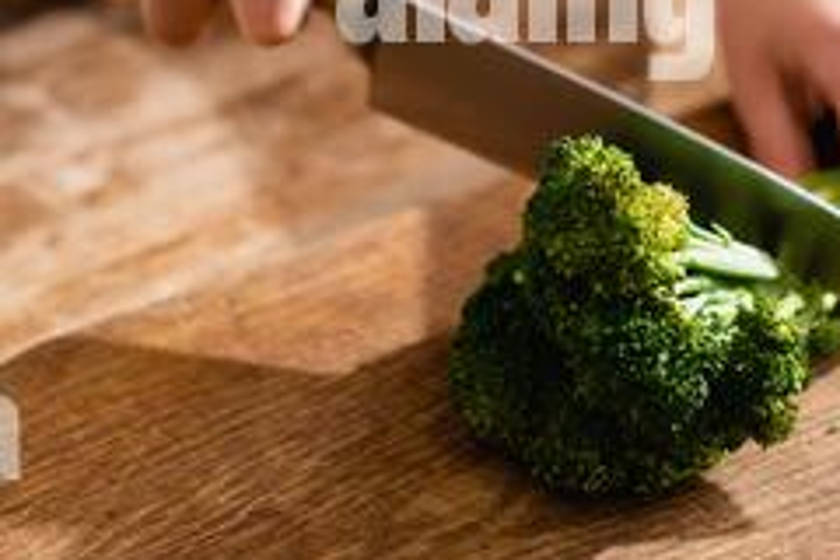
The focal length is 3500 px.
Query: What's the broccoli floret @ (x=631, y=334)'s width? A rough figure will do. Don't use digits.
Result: ten centimetres
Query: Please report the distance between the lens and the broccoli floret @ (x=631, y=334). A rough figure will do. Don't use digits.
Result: ninety-six centimetres
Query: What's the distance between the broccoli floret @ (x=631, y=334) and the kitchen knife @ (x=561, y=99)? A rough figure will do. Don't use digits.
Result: eleven centimetres
